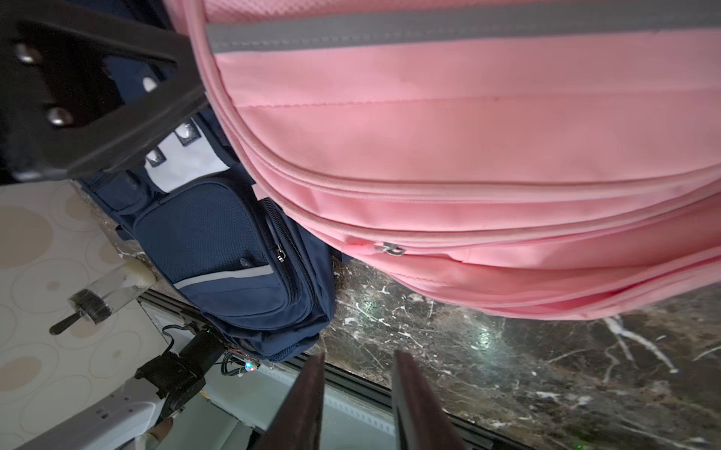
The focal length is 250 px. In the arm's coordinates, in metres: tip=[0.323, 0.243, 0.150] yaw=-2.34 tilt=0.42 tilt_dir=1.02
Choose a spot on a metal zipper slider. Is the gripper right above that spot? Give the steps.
Metal zipper slider: at (390, 248)
Spot straight below the gripper: (403, 262)
Error right in the picture ≈ -0.009 m
Error up in the picture ≈ 0.005 m
Picture right, in the arm's axes = (cos(yaw), sin(yaw)) = (cos(-2.34), sin(-2.34)) = (-0.696, -0.718)
Picture up, in the arm's axes = (-sin(yaw), cos(yaw)) = (0.718, -0.696)
Move = error right × picture right + error up × picture up = -0.009 × (-0.696, -0.718) + 0.005 × (0.718, -0.696) = (0.010, 0.003) m
New position = tip + move = (0.323, 0.243) + (0.010, 0.003) = (0.333, 0.246) m
Length of the move = √(0.010² + 0.003²) = 0.010 m
Lined up (within 0.02 m)? 0.010 < 0.02, so yes
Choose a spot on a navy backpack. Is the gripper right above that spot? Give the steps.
Navy backpack: at (217, 241)
Spot straight below the gripper: (403, 262)
Error right in the picture ≈ -0.215 m
Error up in the picture ≈ -0.070 m, ignoring height (the point only appears above the landing spot because of the viewpoint)
Picture right, in the arm's axes = (cos(yaw), sin(yaw)) = (cos(-2.34), sin(-2.34)) = (-0.696, -0.718)
Picture up, in the arm's axes = (-sin(yaw), cos(yaw)) = (0.718, -0.696)
Move = error right × picture right + error up × picture up = -0.215 × (-0.696, -0.718) + (-0.070) × (0.718, -0.696) = (0.099, 0.203) m
New position = tip + move = (0.323, 0.243) + (0.099, 0.203) = (0.422, 0.446) m
Length of the move = √(0.099² + 0.203²) = 0.226 m
Lined up (within 0.02 m)? 0.226 ≥ 0.02, so no
